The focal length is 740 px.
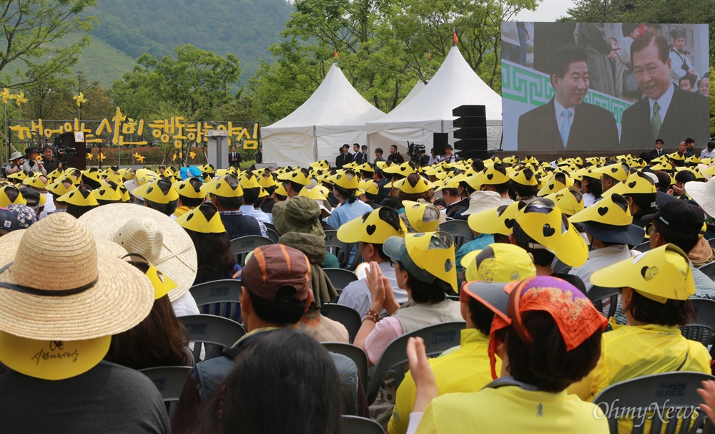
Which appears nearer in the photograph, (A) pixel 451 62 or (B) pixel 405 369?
(B) pixel 405 369

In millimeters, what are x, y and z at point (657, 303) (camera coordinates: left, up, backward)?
(-1242, -357, -3080)

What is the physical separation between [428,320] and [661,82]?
89.9 ft

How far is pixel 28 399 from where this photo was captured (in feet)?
6.73

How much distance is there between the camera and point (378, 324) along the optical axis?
352 cm

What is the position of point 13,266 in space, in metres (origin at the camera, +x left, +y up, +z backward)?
(0.96, -0.14, -2.08)

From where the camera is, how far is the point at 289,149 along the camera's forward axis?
103 feet

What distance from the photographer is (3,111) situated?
44969 mm

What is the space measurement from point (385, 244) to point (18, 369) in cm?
212

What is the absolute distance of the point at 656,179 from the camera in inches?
371

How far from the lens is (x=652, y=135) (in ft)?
91.8

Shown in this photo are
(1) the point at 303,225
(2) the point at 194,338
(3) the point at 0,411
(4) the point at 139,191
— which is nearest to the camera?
(3) the point at 0,411

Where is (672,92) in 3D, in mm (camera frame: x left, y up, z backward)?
(-11937, 4729, -28188)

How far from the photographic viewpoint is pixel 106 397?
212 cm

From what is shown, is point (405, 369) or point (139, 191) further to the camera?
point (139, 191)

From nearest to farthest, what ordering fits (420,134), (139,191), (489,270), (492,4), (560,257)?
(489,270), (560,257), (139,191), (420,134), (492,4)

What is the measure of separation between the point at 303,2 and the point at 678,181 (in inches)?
1488

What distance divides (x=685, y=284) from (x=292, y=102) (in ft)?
139

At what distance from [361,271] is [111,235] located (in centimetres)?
164

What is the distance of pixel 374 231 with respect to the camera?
16.2 ft

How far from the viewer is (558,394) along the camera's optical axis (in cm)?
201

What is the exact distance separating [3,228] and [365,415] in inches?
132

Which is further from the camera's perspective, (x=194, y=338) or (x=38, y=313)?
(x=194, y=338)
